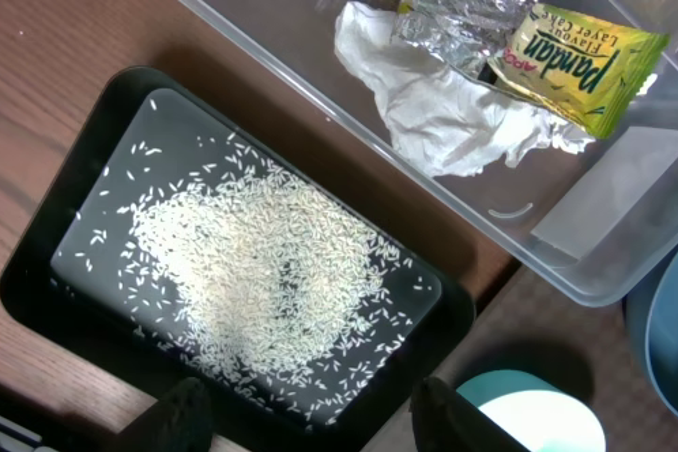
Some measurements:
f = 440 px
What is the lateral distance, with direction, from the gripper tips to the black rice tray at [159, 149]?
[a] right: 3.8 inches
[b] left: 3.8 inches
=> b
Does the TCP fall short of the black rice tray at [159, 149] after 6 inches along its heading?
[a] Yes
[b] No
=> a
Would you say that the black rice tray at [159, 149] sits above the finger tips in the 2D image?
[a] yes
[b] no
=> a
